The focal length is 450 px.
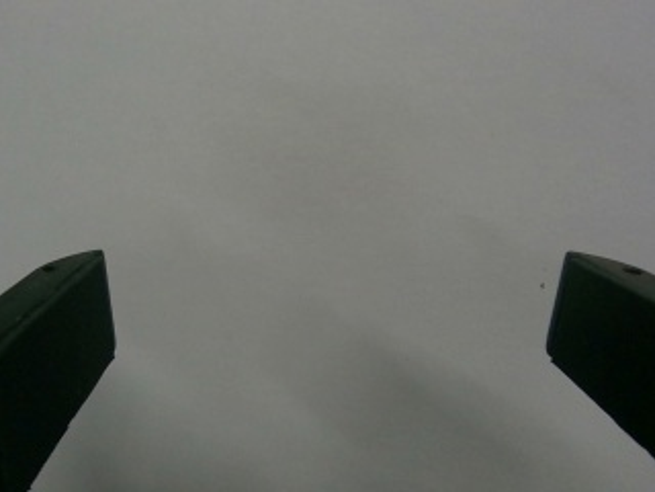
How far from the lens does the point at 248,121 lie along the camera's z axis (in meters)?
0.171

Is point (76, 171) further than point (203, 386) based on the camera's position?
Yes

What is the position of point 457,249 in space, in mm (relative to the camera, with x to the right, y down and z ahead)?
(45, 1, 161)

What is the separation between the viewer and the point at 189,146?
166 mm

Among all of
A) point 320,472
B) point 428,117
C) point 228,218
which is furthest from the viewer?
point 428,117

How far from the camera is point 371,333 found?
149mm

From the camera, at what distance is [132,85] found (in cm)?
17.6

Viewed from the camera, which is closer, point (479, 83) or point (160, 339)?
point (160, 339)

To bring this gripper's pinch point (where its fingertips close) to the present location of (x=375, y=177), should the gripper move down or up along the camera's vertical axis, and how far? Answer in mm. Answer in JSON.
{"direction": "up", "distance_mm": 32}

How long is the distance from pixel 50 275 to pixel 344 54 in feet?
0.495

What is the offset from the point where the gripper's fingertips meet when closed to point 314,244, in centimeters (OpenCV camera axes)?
(-0.3, -0.7, 4.4)

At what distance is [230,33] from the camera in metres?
0.188

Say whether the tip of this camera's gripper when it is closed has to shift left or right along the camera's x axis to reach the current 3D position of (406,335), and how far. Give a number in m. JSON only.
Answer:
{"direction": "right", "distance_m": 0.027}

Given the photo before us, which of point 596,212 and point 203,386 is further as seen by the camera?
point 596,212

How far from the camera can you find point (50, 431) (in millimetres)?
67

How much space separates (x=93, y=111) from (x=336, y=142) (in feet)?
0.322

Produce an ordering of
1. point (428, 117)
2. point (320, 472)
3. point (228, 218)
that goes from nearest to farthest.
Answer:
point (320, 472) < point (228, 218) < point (428, 117)

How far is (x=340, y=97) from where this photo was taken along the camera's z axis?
178 millimetres

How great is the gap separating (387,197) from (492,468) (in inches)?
3.65

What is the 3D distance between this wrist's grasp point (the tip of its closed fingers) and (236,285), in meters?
0.048

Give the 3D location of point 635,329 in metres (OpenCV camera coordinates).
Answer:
(0.049, 0.013, 0.075)

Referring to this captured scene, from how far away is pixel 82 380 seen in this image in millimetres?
77

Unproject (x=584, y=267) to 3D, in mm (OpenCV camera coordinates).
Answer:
(46, 4, 85)

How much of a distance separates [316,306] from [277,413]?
3.6cm

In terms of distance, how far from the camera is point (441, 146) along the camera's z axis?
17.3 centimetres

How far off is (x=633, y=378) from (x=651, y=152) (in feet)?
0.446

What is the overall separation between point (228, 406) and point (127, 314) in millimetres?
45
